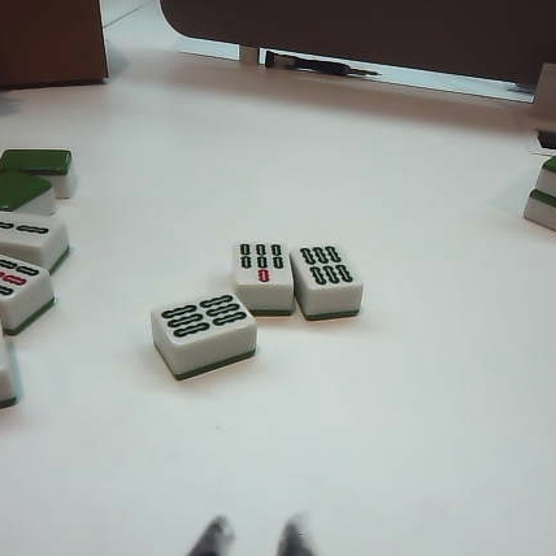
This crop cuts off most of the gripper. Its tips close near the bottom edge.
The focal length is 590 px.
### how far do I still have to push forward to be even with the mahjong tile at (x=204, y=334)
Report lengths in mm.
182

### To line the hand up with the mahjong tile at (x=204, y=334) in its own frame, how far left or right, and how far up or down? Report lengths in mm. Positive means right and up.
-44, -70

